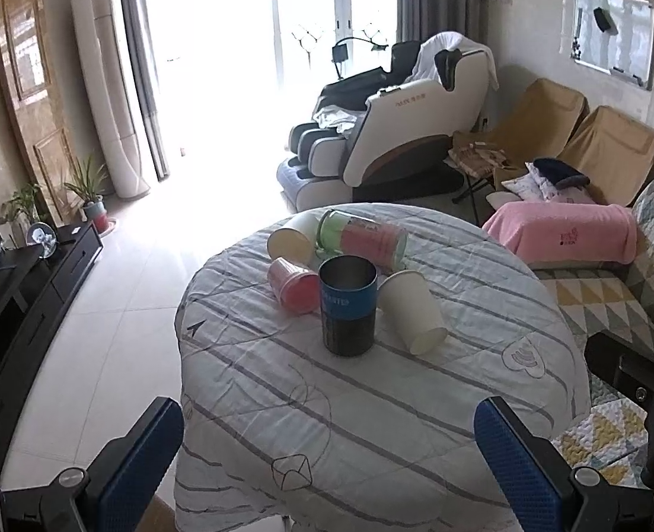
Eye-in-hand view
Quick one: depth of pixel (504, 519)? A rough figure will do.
Approx. 0.4 m.
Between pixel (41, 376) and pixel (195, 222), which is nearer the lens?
Pixel (41, 376).
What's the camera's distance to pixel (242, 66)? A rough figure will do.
Approx. 2.7 m.
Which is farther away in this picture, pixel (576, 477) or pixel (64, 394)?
Pixel (64, 394).
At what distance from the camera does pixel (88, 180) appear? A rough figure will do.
Approx. 2.0 m.
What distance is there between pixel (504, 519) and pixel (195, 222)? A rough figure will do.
Approx. 2.2 m.
